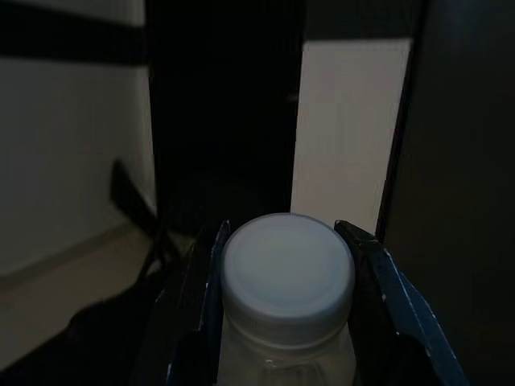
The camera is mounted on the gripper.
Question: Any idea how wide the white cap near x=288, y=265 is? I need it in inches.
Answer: 1.3 in

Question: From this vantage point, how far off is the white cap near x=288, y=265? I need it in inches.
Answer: 3.2 in

